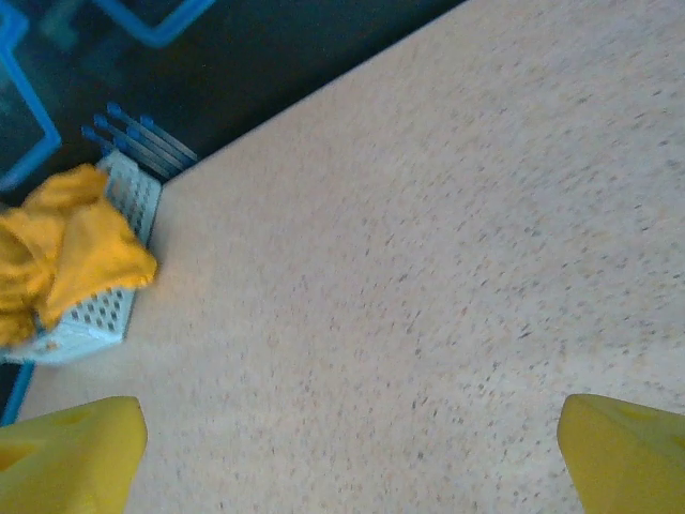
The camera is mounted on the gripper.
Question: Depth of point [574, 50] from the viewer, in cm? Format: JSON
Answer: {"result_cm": 31.8}

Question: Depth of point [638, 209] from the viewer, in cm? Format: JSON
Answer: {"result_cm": 24.8}

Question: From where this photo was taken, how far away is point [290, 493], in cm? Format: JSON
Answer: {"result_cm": 31.3}

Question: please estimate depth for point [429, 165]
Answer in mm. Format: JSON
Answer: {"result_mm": 360}

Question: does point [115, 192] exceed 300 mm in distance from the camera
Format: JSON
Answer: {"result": true}

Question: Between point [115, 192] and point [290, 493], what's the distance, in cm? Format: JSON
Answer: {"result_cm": 51.6}

